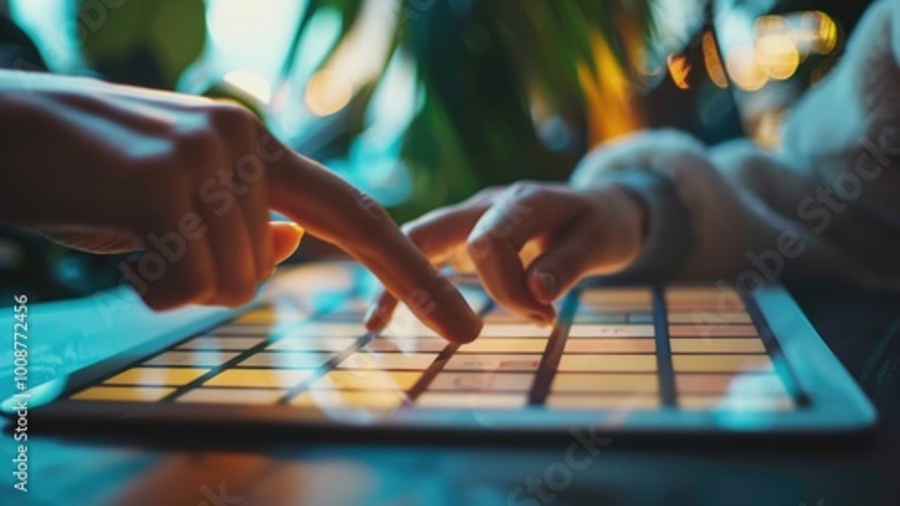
Q1. what is distance of the sweater cuff to the camera
A1. about 795 millimeters

Q2. farther from camera: the spot at pixel (x=868, y=150) or the spot at pixel (x=531, y=271)?
A2. the spot at pixel (x=868, y=150)

Q3. is the spot at pixel (x=697, y=433) further away than 920 millimeters from cam
True or false?
A3. false

Q4. What depth does the camera see the spot at pixel (x=663, y=53) at?
A4. about 1057 millimeters

